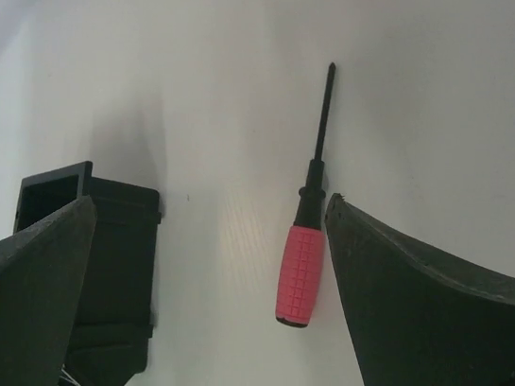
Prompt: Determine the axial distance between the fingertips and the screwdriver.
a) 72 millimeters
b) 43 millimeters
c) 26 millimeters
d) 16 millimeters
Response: d

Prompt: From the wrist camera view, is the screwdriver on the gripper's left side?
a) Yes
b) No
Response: b

